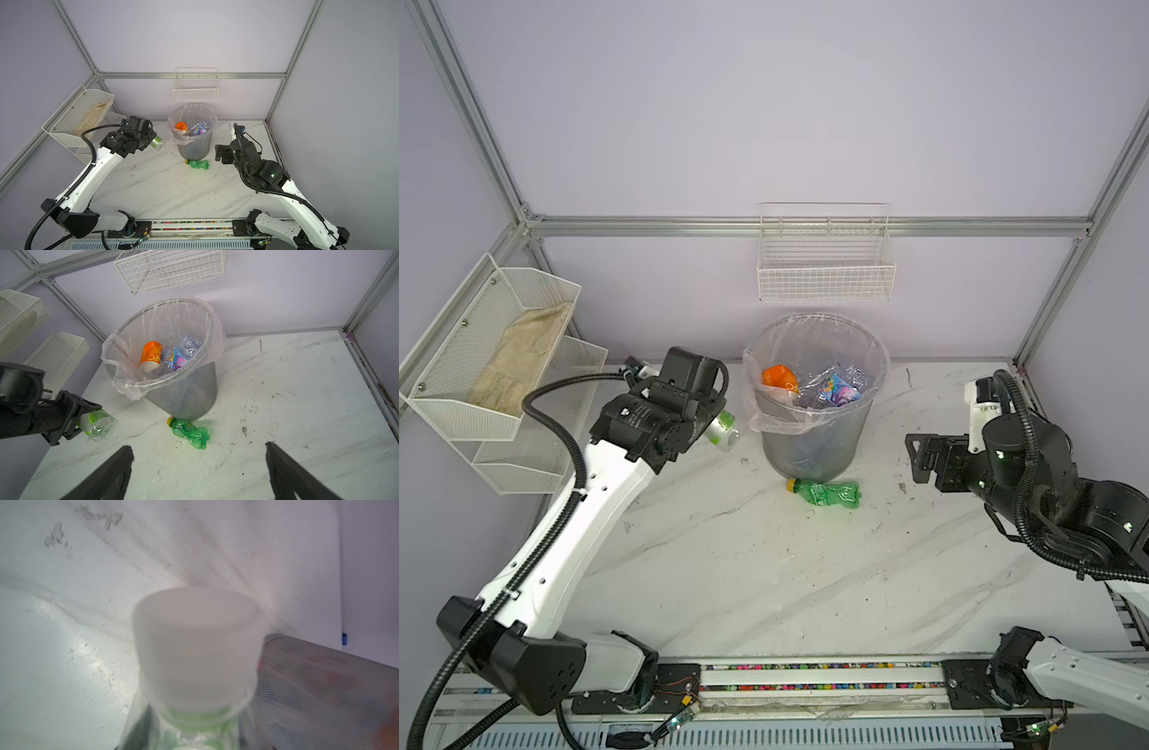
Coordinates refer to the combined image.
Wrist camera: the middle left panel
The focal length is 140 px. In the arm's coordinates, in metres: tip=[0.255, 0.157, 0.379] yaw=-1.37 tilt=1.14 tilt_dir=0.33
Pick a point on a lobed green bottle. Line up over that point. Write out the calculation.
Lobed green bottle: pixel (189, 431)
Spot straight below the gripper: (233, 475)
Gap right in the image: about -0.104 m
Gap up in the image: about 0.097 m
Image right, in the arm's axes = (cos(yaw), sin(yaw)) = (cos(-1.37), sin(-1.37)) = (0.199, -0.980)
Image up, in the arm's axes = (-sin(yaw), cos(yaw)) = (0.980, 0.199)
Move = gap right * image right + gap up * image up = -0.104 * (0.199, -0.980) + 0.097 * (0.980, 0.199) = (0.074, 0.121) m
New position = tip + move = (0.255, 0.157) + (0.074, 0.121) = (0.329, 0.278) m
Distance to move = sqrt(0.074^2 + 0.121^2) = 0.142 m
Lined up already (within 0.02 m)? 0.142 >= 0.02, so no
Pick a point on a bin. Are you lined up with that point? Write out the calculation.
Bin: pixel (187, 397)
Spot straight below the gripper: (233, 475)
Gap right in the image: about -0.075 m
Gap up in the image: about 0.143 m
Image right, in the arm's axes = (cos(yaw), sin(yaw)) = (cos(-1.37), sin(-1.37)) = (0.199, -0.980)
Image up, in the arm's axes = (-sin(yaw), cos(yaw)) = (0.980, 0.199)
Move = gap right * image right + gap up * image up = -0.075 * (0.199, -0.980) + 0.143 * (0.980, 0.199) = (0.125, 0.102) m
New position = tip + move = (0.255, 0.157) + (0.125, 0.102) = (0.380, 0.259) m
Distance to move = sqrt(0.125^2 + 0.102^2) = 0.161 m
Lined up (within 0.02 m)? 0.161 >= 0.02, so no
